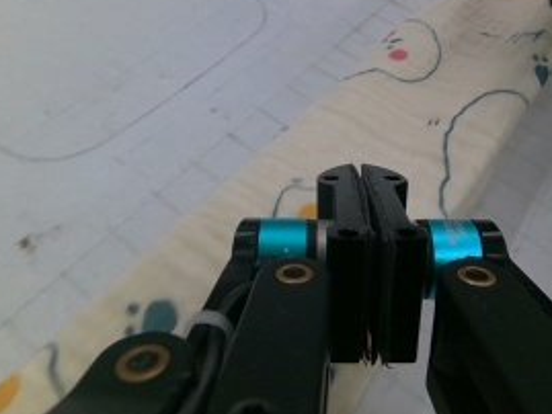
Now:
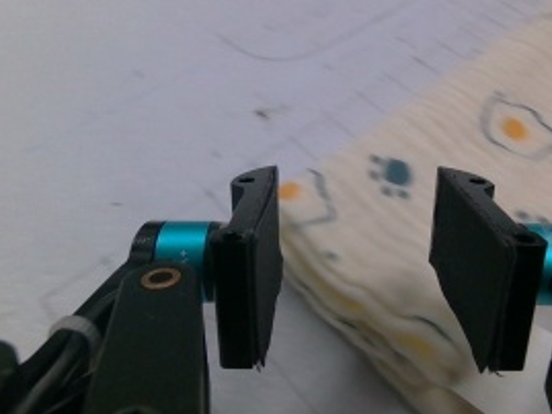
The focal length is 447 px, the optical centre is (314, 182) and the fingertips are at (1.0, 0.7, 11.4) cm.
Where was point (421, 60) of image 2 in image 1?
[235, 135]
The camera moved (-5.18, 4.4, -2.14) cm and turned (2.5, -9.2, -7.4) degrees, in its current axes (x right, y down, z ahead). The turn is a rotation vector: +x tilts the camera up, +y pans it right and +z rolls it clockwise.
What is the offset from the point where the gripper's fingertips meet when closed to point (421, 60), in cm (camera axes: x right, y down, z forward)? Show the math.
Same point in image 1: (235, 135)
Lens distortion: small
Corrected for the turn = (235, 135) rotated by (-2.5, 9.2, 7.4) degrees = (313, 150)
Parallax in x = 313 - 421 = -108 px
Pixels from centre = 313 - 314 = -1 px
Depth = (focal length · move right - pixels from centre · move ahead) / parallax = (447 · (-5.18) - (-1) · (-2.14)) / (-108) = (-2315.46 - 2.14) / (-108) = -2317.6 / (-108) = 21.5 cm
Right of the camera = (x - centre x) · depth / focal length = (421 - 314) · 21.5 / 447 = 5.1 cm
Down from the camera = (y - centre y) · depth / focal length = (60 - 182) · 21.5 / 447 = -5.9 cm
Offset = (right, down, depth) - fingertips = (5.1, -5.9, 21.5) - (1.0, 0.7, 11.4) = (4.1, -6.6, 10.1) cm
If I closed now, would that point be between the fingertips? no
